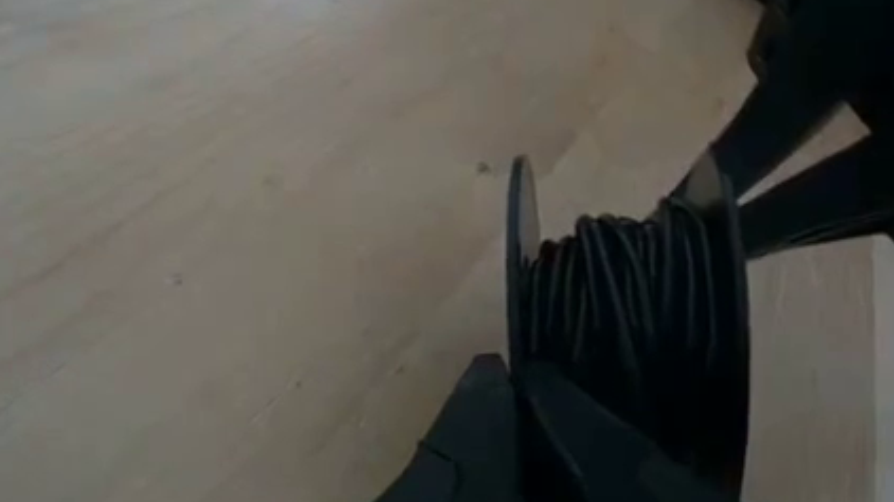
**Question:** Tell me the sideways distance I'd have to cover to line up with the black spool. Answer in cm.
**Answer:** 1.8 centimetres to the right

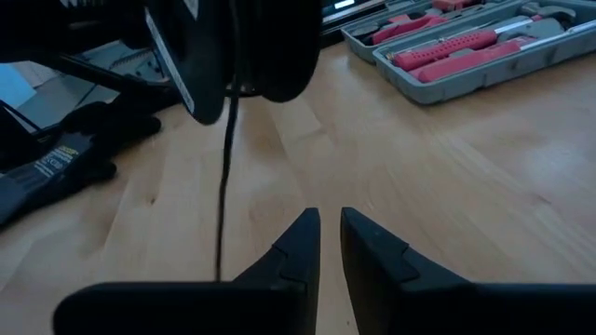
**Question:** Tell me the sideways distance I'd have to cover to line up with the tool tray at pixel <531, 60>.
Options: 19.1 centimetres to the left | 19.1 centimetres to the right
**Answer:** 19.1 centimetres to the right

